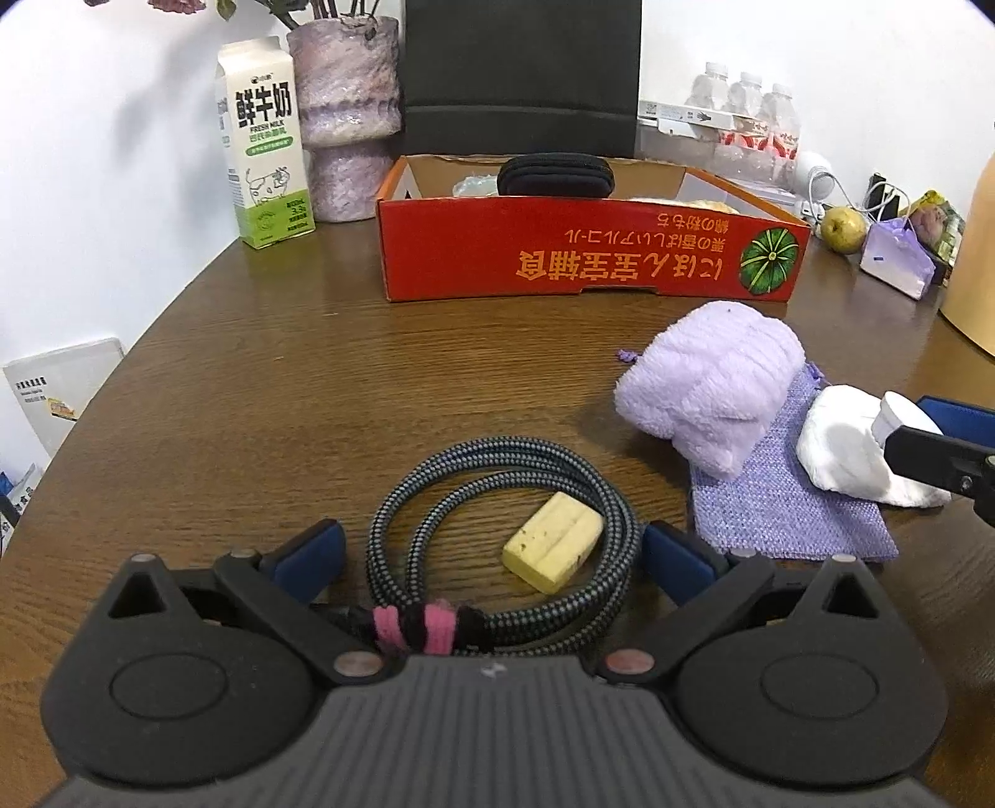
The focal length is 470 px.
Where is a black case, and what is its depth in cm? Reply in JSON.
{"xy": [556, 173], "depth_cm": 25.0}
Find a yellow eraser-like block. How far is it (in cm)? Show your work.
Pixel: (553, 548)
Edge pixels: (527, 521), (582, 564)
Span in the image = √((582 − 527)² + (564 − 521)²) = 70 px
True span ≈ 2.3 cm
Distance = focal length × true span / span in the image = 470 × 2.3 / 70 = 15.4 cm
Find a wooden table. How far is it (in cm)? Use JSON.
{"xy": [311, 386], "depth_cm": 23.1}
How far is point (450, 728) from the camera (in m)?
0.05
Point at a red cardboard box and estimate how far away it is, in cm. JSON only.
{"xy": [584, 254], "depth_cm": 29.0}
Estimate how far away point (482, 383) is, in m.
0.23
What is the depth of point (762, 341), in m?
0.16
